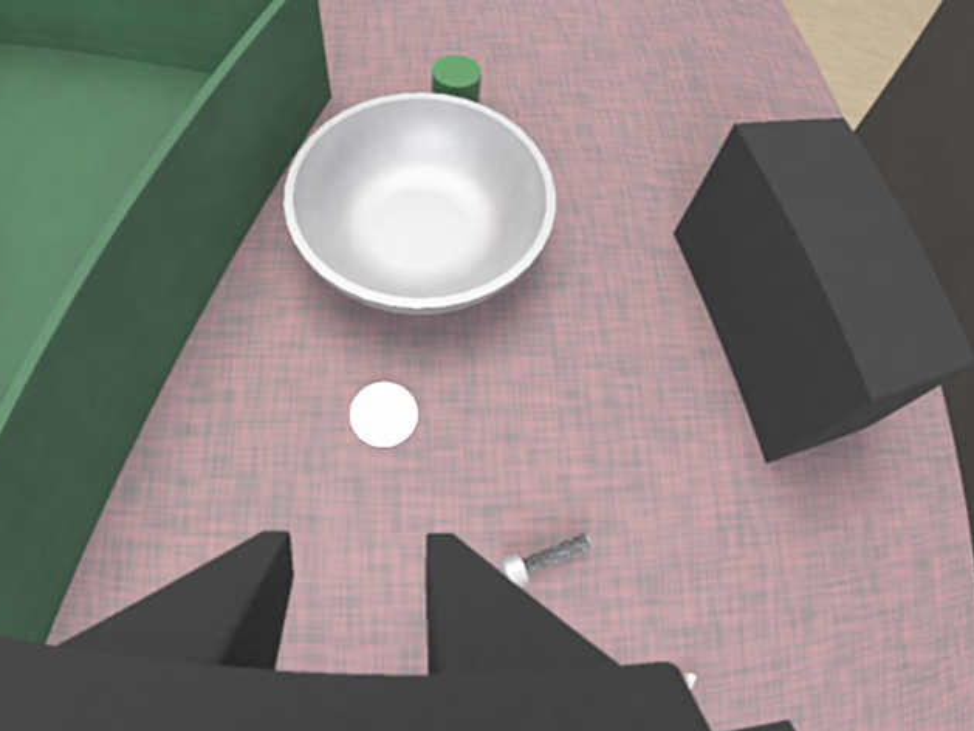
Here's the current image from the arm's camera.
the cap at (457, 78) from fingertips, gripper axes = right: 3.1 cm, up: 12.4 cm, forward: 16.4 cm
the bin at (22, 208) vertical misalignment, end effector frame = up: 7.6 cm
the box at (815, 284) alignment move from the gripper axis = right: 13.4 cm, up: 5.2 cm
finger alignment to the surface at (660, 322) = right: 10.8 cm, up: 2.7 cm
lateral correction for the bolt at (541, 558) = right
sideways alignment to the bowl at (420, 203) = right: 1.5 cm
